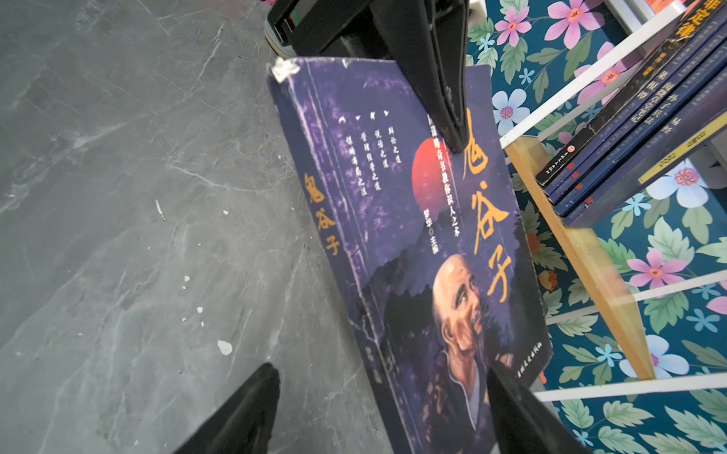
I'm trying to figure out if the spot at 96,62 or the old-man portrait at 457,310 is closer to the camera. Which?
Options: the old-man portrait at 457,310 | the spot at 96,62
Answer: the old-man portrait at 457,310
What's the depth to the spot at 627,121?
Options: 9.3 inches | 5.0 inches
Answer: 9.3 inches
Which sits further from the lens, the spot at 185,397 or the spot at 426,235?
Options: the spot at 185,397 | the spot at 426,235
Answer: the spot at 185,397
